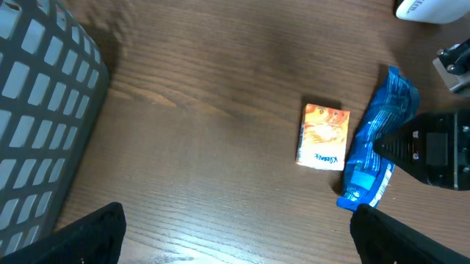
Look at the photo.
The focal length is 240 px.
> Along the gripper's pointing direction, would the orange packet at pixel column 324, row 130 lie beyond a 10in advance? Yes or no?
No
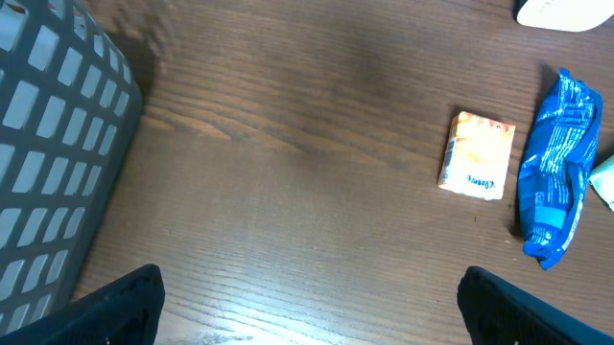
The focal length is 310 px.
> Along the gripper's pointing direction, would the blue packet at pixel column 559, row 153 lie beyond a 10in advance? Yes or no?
No
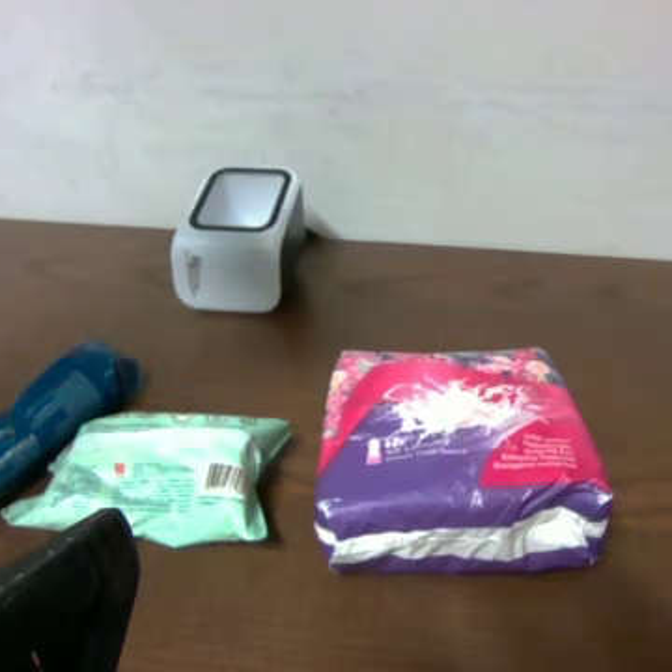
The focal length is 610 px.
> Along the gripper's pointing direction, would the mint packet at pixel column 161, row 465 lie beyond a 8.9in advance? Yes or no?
No
